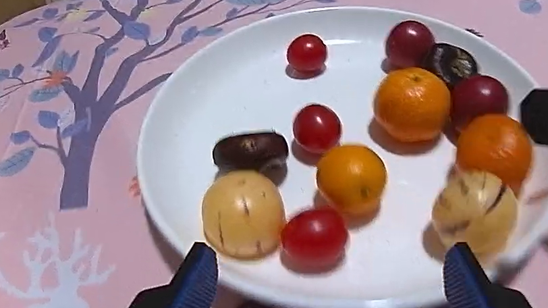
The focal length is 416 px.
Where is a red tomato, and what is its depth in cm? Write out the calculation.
Position in the image: (314, 239)
Edge pixels: (281, 240), (348, 240)
Size in pixels = 348 − 281 = 67 px
Physical size ≈ 3.1 cm
Distance = focal length × physical size / size in pixels = 416 × 3.1 / 67 = 19.2 cm
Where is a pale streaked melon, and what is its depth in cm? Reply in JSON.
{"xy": [243, 214], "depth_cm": 18.7}
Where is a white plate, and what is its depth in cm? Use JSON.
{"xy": [228, 80], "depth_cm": 29.7}
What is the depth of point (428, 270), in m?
0.195
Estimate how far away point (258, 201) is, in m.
0.192
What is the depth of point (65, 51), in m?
0.372
